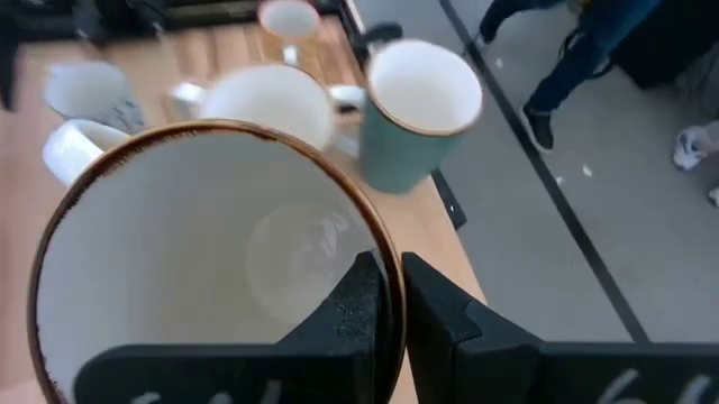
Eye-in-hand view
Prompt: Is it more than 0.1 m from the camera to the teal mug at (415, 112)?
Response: Yes.

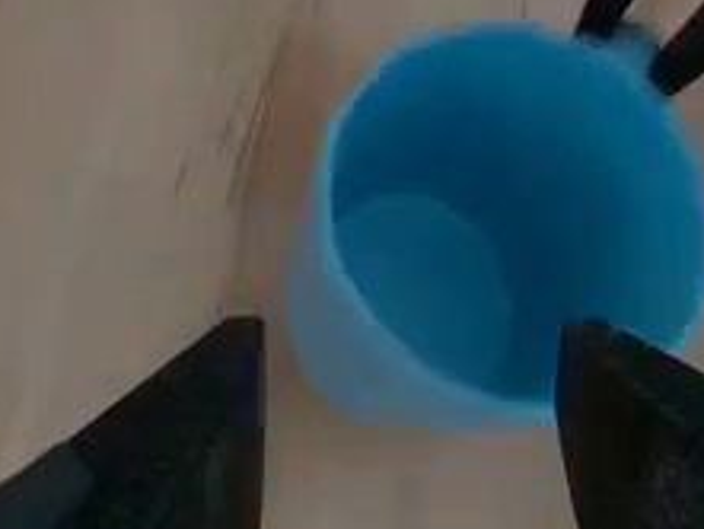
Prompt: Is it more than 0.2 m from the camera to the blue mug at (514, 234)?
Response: Yes.

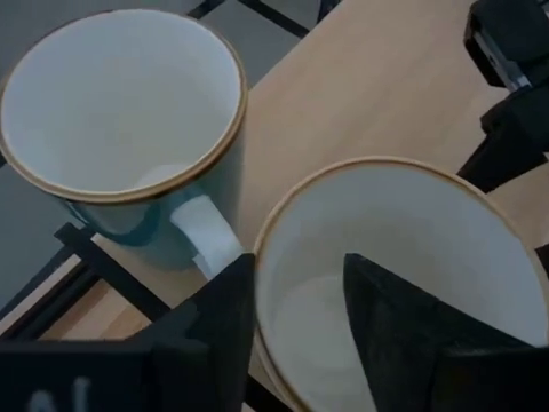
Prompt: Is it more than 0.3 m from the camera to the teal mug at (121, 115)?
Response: No.

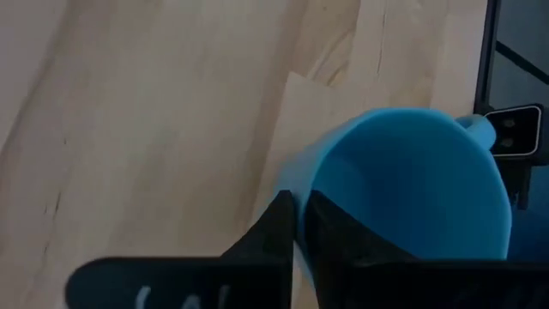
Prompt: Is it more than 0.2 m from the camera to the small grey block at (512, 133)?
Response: Yes.

